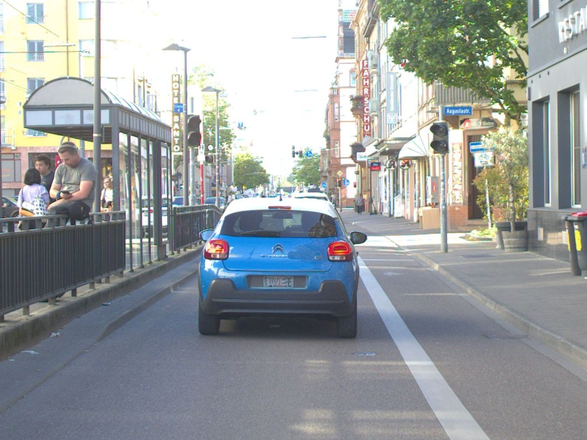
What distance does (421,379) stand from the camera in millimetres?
12641

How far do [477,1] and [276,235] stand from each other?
28496mm

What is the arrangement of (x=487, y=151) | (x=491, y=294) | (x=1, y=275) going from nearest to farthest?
1. (x=1, y=275)
2. (x=491, y=294)
3. (x=487, y=151)

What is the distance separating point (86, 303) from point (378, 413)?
23.1ft

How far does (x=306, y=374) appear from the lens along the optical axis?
12.8m

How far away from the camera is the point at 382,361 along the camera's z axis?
13.9m

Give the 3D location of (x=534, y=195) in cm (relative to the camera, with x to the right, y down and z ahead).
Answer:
(623, -63, 3926)

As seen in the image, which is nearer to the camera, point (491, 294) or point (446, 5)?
point (491, 294)

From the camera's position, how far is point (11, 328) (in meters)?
13.2

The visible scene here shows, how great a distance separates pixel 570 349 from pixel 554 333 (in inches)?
42.0

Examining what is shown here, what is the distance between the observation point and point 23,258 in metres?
14.3

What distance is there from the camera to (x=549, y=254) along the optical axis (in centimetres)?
2913

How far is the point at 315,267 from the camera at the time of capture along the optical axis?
1536 centimetres

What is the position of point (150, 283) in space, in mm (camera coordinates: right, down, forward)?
(-2025, 892, 21668)

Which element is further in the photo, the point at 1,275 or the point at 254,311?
the point at 254,311

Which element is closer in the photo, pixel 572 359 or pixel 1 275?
pixel 1 275

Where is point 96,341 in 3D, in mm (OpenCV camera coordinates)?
(-1893, 1161, 14666)

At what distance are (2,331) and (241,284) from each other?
3.03 metres

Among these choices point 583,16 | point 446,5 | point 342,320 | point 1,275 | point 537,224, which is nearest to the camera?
point 1,275

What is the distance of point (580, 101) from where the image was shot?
3029cm

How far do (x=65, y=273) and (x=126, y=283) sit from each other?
377 cm

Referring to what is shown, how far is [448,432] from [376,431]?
18.9 inches

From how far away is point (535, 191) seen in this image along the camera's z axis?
39.3 metres
